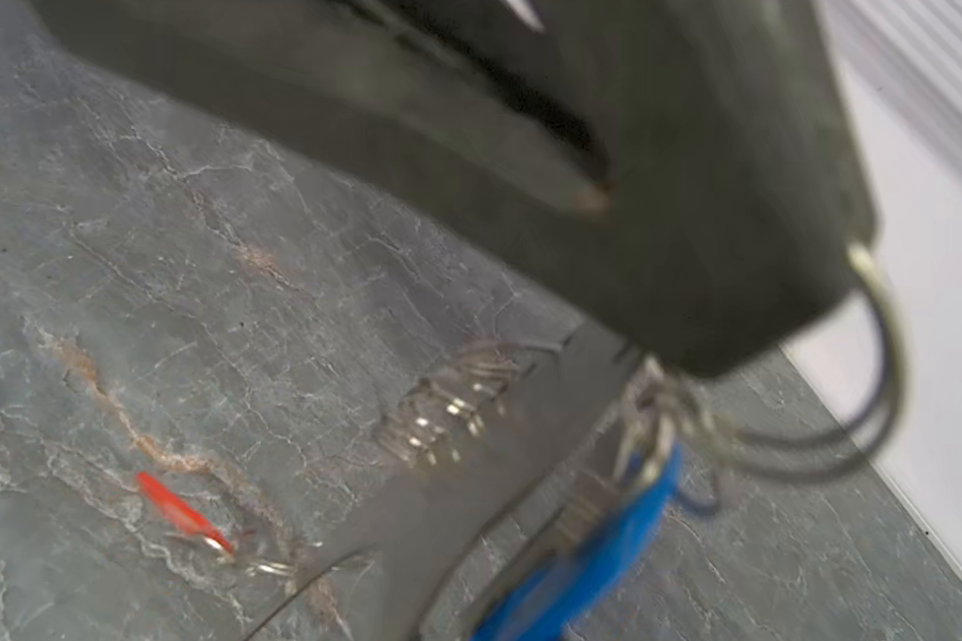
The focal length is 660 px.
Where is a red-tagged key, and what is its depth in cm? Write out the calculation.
Location: (176, 509)
Opposite edges: (136, 477), (226, 553)
Apparent size = sqrt((226 - 136)^2 + (553 - 477)^2) = 118 px
Actual size ≈ 4.8 cm
Distance = focal length * actual size / apparent size = 660 * 4.8 / 118 = 26.8 cm
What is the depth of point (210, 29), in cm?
6.3
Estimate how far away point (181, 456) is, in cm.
28.8
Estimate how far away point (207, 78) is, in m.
0.06
